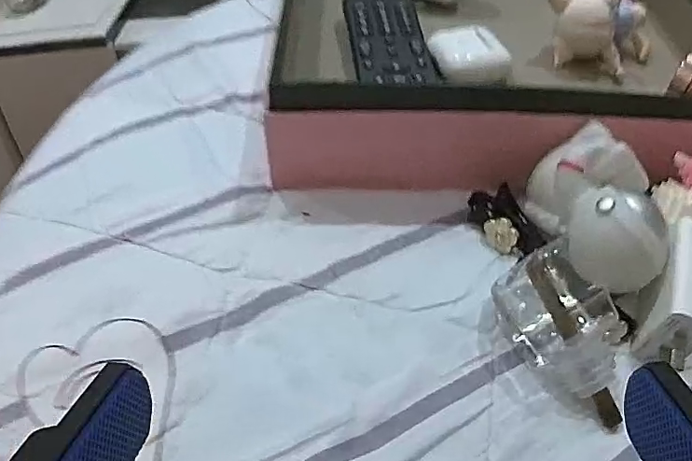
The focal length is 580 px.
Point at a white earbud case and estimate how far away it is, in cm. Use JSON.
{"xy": [469, 52], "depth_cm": 30.9}
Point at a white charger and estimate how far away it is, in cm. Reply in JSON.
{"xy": [691, 288], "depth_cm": 19.6}
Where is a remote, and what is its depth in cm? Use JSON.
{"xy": [383, 36], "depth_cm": 32.2}
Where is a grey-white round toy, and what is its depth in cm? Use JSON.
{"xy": [616, 232], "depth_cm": 20.4}
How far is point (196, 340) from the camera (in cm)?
20.8
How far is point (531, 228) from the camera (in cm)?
24.7
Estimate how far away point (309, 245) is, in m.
0.243
